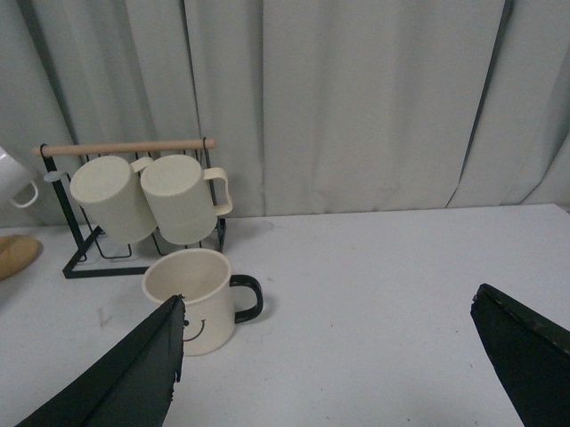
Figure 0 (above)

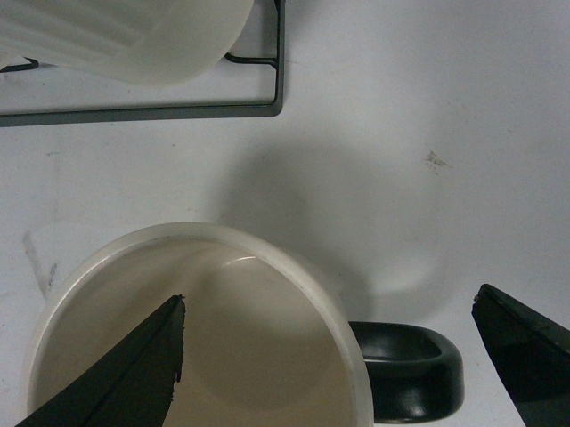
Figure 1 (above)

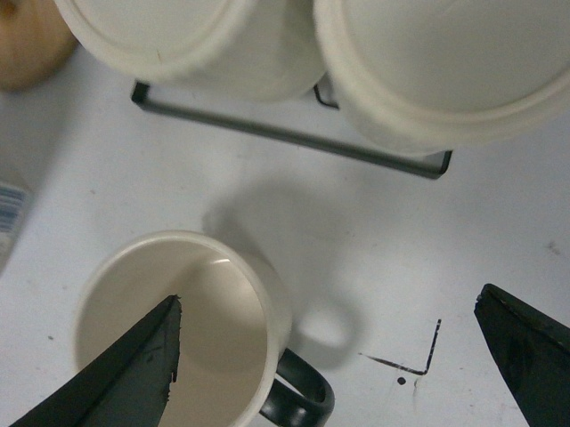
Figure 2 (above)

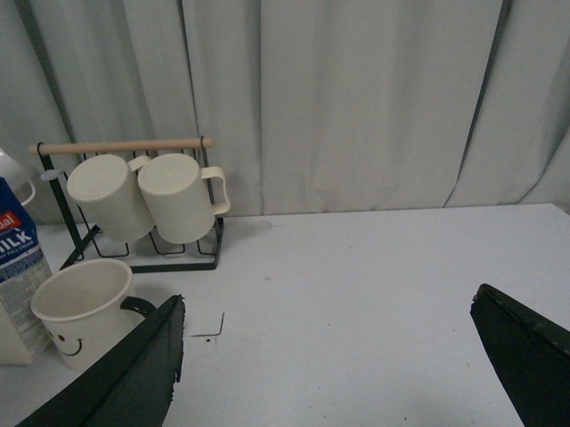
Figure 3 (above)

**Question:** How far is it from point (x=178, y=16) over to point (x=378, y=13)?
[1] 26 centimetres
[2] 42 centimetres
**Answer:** 1

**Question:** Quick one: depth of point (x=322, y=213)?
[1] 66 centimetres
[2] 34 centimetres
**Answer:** 1

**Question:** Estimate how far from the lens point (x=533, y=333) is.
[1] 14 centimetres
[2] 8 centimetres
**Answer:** 2

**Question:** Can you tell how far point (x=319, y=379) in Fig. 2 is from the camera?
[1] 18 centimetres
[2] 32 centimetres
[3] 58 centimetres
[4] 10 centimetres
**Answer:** 1

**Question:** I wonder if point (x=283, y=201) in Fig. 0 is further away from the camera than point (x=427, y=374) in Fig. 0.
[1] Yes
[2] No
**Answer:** 1

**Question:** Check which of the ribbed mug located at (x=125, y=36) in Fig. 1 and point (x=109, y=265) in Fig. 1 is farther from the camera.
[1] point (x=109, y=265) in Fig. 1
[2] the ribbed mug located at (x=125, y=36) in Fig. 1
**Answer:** 1

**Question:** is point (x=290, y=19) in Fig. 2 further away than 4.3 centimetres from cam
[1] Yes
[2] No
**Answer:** 1

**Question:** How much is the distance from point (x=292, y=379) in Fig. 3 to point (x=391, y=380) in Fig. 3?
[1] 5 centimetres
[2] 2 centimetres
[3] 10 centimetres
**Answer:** 3

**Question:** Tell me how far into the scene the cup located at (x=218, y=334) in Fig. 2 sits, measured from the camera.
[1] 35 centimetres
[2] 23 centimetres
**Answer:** 2

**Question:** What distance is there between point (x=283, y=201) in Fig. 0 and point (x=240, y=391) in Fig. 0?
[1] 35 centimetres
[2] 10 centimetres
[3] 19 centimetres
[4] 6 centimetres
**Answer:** 1

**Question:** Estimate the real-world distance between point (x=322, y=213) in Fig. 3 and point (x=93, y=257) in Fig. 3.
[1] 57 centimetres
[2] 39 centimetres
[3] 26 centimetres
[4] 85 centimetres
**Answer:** 2

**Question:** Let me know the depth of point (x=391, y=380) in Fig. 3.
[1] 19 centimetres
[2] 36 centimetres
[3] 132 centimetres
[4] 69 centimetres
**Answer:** 2

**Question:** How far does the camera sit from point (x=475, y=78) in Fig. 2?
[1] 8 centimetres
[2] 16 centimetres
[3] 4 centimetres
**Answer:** 1

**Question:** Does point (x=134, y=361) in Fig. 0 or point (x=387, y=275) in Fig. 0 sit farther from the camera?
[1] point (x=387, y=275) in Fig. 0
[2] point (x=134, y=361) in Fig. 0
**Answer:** 1

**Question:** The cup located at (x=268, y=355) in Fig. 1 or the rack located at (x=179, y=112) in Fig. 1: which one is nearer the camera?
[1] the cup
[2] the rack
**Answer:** 1

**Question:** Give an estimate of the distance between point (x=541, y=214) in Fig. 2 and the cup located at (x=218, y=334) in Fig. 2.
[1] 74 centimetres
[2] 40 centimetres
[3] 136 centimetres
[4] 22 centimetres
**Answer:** 4

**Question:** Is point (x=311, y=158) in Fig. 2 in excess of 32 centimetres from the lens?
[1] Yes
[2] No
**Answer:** 2

